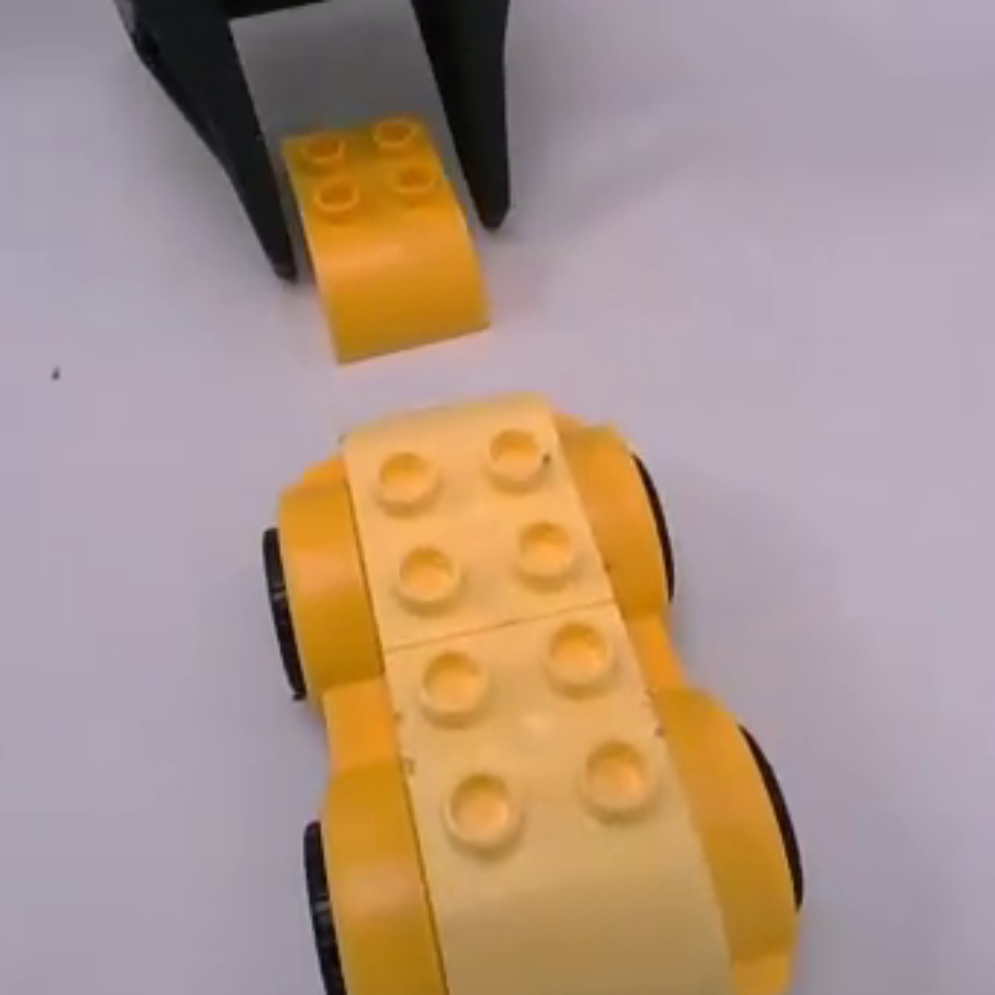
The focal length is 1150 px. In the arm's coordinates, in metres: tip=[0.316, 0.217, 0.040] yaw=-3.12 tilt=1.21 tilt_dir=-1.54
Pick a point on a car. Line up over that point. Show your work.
Car: pixel (512, 666)
Spot straight below the gripper: (491, 940)
Error right in the picture ≈ 0.004 m
Error up in the picture ≈ 0.031 m
Picture right, in the arm's axes = (cos(yaw), sin(yaw)) = (cos(-3.12), sin(-3.12)) = (-1.000, -0.022)
Picture up, in the arm's axes = (-sin(yaw), cos(yaw)) = (0.022, -1.000)
Move = error right · picture right + error up · picture up = 0.004 · (-1.000, -0.022) + 0.031 · (0.022, -1.000) = (-0.003, -0.031) m
Goal = tip + move = (0.316, 0.217) + (-0.003, -0.031) = (0.313, 0.186) m
Distance to move = √((-0.003)² + (-0.031)²) = 0.031 m
Lined up already (within 0.02 m)? 0.031 ≥ 0.02, so no
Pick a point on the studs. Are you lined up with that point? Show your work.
Studs: pixel (482, 809)
Spot straight below the gripper: (491, 940)
Error right in the picture ≈ -0.001 m
Error up in the picture ≈ 0.013 m
Picture right, in the arm's axes = (cos(yaw), sin(yaw)) = (cos(-3.12), sin(-3.12)) = (-1.000, -0.022)
Picture up, in the arm's axes = (-sin(yaw), cos(yaw)) = (0.022, -1.000)
Move = error right · picture right + error up · picture up = -0.001 · (-1.000, -0.022) + 0.013 · (0.022, -1.000) = (0.001, -0.013) m
Goal = tip + move = (0.316, 0.217) + (0.001, -0.013) = (0.317, 0.204) m
Distance to move = √(0.001² + (-0.013)²) = 0.013 m
Lined up (within 0.02 m)? 0.013 < 0.02, so yes
